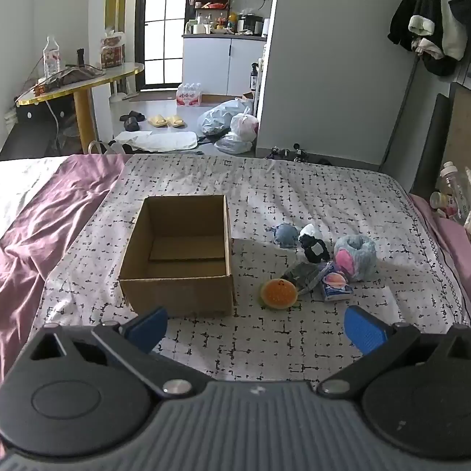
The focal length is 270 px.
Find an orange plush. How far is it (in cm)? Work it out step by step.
Pixel: (278, 294)
Opposite edges: (259, 294), (298, 294)
Span in pixels = 298 - 259 = 39 px
True span ≈ 6.1 cm
Depth = focal length · true span / span in pixels = 270 · 6.1 / 39 = 42.2 cm
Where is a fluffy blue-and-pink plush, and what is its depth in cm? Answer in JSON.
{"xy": [356, 258], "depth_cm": 46.1}
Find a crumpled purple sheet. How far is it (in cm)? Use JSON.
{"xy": [42, 233], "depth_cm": 48.9}
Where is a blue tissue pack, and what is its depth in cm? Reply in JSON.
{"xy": [336, 286], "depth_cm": 43.7}
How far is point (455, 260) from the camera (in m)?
0.574
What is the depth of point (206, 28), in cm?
198.4
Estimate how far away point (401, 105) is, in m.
1.427
